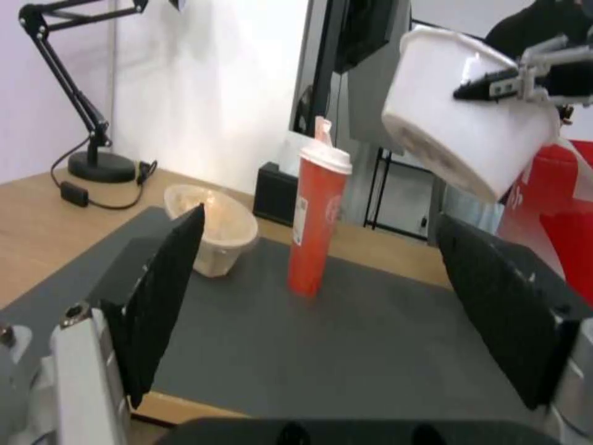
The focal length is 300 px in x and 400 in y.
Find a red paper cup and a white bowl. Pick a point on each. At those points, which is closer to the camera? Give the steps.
Red paper cup: pixel (326, 167), depth ≈ 43.9 cm
White bowl: pixel (231, 226), depth ≈ 55.0 cm
Compare the depths: 43.9 < 55.0
Closer to the camera: red paper cup
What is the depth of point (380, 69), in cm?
187.4
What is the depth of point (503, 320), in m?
0.092
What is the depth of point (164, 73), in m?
0.874
